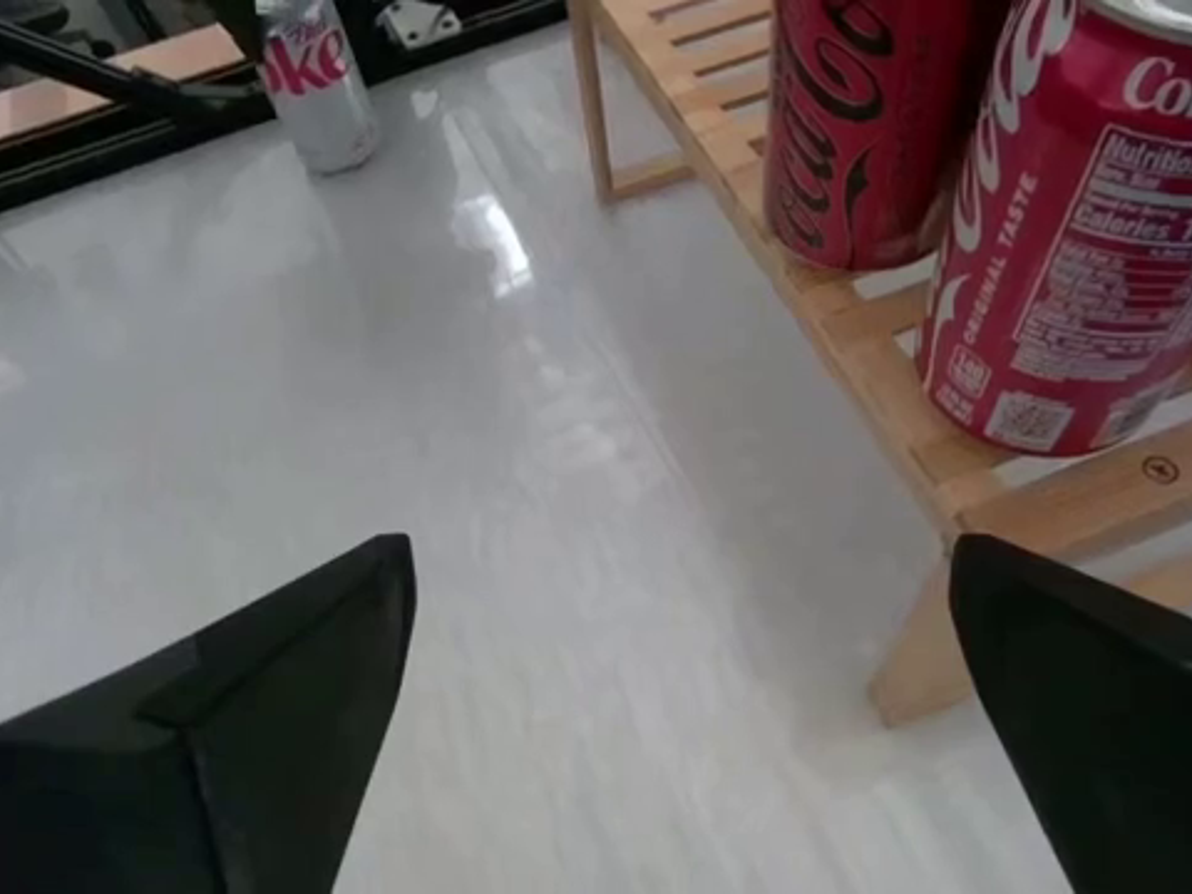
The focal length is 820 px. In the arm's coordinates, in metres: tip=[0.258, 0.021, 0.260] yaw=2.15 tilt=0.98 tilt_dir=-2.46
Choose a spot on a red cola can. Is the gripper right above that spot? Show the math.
Red cola can: at (1173, 110)
Spot straight below the gripper: (739, 871)
Offset right in the picture ~ 0.086 m
Offset up in the picture ~ 0.076 m
Picture right, in the arm's axes = (cos(yaw), sin(yaw)) = (cos(2.15), sin(2.15)) = (-0.547, 0.837)
Picture up, in the arm's axes = (-sin(yaw), cos(yaw)) = (-0.837, -0.547)
Move = offset right * picture right + offset up * picture up = 0.086 * (-0.547, 0.837) + 0.076 * (-0.837, -0.547) = (-0.111, 0.030) m
Goal = tip + move = (0.258, 0.021) + (-0.111, 0.030) = (0.147, 0.051) m
Length of the move = sqrt((-0.111)**2 + 0.030**2) = 0.115 m
Lined up (within 0.02 m)? 0.115 >= 0.02, so no
